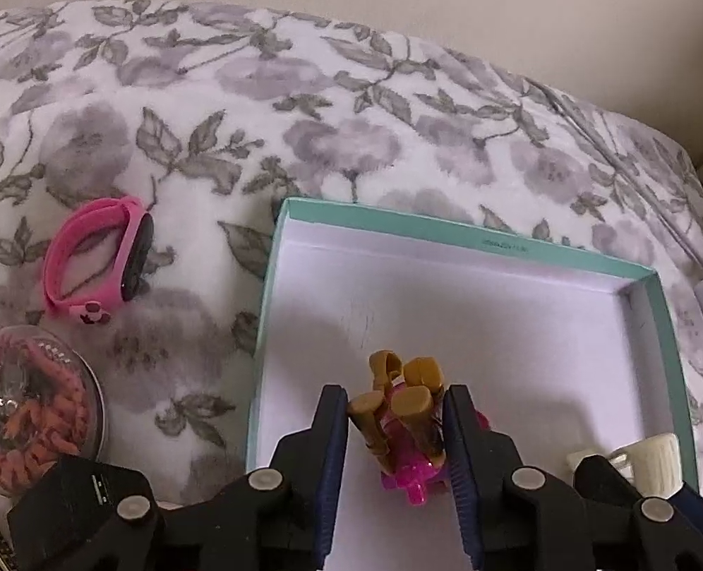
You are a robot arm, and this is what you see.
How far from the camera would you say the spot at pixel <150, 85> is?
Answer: The spot at pixel <150, 85> sits about 0.247 m away.
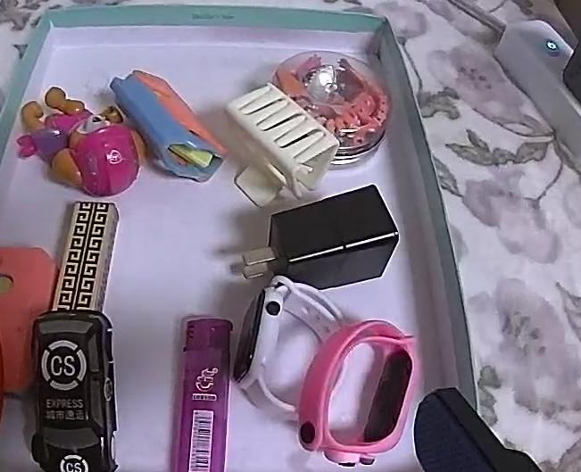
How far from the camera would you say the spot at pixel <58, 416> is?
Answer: The spot at pixel <58, 416> sits about 0.187 m away.
